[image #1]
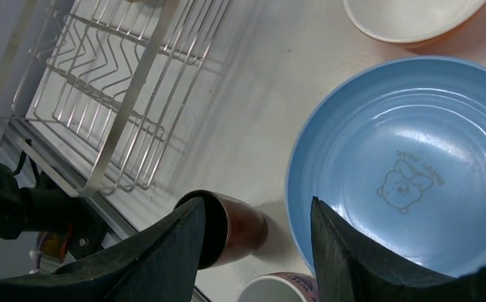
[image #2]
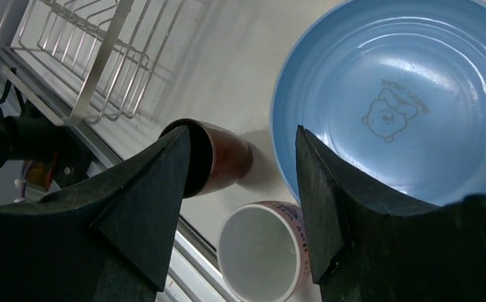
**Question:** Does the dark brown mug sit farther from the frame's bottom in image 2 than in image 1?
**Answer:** yes

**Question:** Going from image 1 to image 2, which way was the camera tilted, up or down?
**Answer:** down

